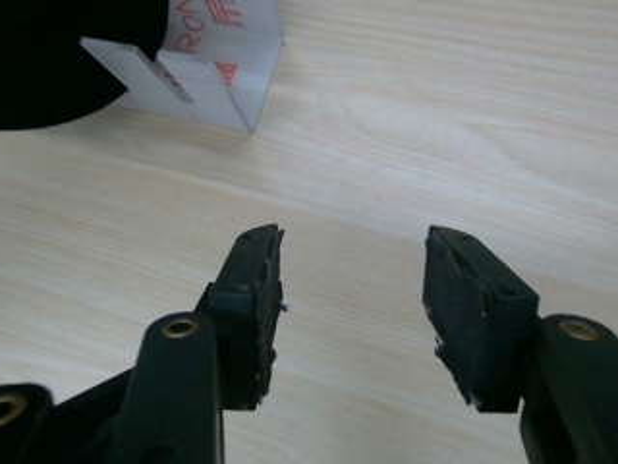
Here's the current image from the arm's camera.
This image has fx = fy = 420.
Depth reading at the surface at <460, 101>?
22.6 cm
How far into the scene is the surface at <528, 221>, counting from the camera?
20.7 cm
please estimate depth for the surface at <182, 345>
6.6 cm
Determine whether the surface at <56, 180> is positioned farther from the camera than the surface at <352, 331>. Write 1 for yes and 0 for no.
1
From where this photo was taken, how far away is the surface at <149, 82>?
20.3 cm
